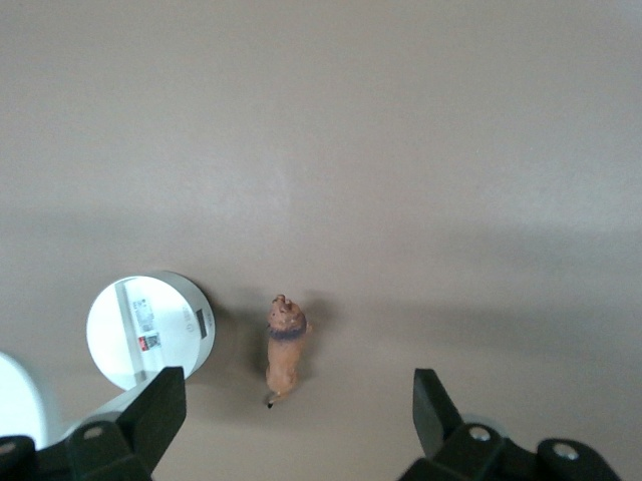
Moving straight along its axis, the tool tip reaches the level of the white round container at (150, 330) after 20.4 centimetres.
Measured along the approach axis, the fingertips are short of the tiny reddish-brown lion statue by 16.4 centimetres.
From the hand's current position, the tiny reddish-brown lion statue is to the left.
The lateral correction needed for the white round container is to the left.
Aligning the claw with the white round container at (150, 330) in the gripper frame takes 15.6 centimetres to the left and 3.8 centimetres down.
